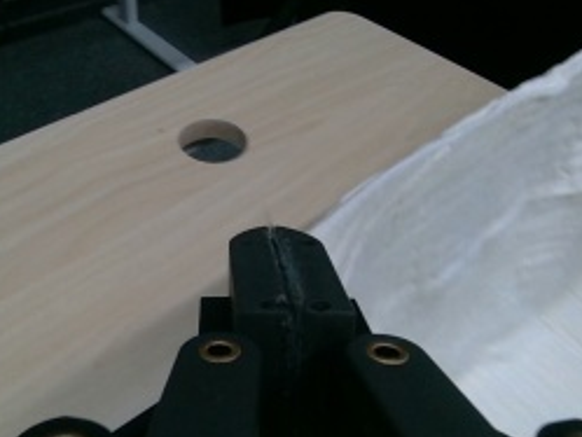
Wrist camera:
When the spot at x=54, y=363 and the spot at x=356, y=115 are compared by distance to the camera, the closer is the spot at x=54, y=363.
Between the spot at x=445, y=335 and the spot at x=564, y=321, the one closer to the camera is the spot at x=445, y=335.
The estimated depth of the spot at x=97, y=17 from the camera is 177.5 cm.
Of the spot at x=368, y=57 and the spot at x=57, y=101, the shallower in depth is the spot at x=368, y=57.
